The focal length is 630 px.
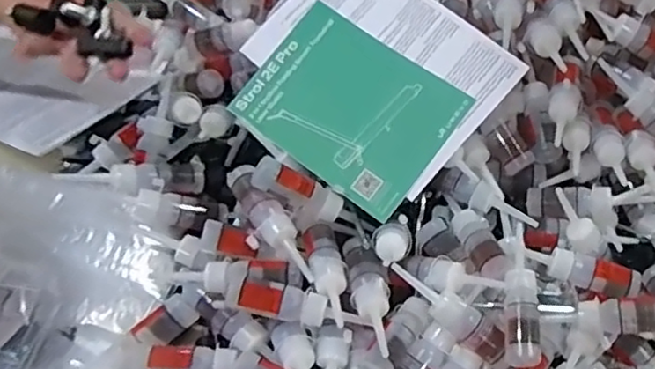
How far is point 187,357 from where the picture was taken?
0.481 metres

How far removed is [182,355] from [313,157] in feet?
0.603

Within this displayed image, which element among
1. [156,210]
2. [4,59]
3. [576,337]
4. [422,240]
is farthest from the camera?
[4,59]

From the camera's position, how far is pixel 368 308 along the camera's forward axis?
0.460 metres

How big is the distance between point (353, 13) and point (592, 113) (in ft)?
0.746

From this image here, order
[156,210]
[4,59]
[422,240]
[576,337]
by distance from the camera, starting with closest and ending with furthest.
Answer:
[576,337] → [422,240] → [156,210] → [4,59]

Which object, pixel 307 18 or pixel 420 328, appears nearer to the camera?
pixel 420 328

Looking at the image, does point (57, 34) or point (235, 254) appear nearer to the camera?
point (235, 254)

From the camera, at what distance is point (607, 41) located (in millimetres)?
564

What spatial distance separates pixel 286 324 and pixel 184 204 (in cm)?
14.9

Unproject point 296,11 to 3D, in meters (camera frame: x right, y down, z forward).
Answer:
(-0.023, -0.150, 0.580)

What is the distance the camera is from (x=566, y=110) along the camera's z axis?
1.625 feet

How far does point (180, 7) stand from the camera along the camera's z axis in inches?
28.77

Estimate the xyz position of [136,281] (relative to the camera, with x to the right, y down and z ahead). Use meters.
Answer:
(-0.152, 0.081, 0.553)

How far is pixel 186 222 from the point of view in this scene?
0.557 metres

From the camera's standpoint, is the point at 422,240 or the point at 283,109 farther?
the point at 283,109

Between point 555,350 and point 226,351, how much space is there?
0.249 meters

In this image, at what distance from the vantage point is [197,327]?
54.3 cm

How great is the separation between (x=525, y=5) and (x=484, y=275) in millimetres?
237

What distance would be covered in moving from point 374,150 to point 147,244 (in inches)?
8.07

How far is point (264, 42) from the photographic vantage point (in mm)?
581

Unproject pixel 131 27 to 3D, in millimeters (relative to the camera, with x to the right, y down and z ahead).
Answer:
(-154, -126, 568)

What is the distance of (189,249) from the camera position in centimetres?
52.9
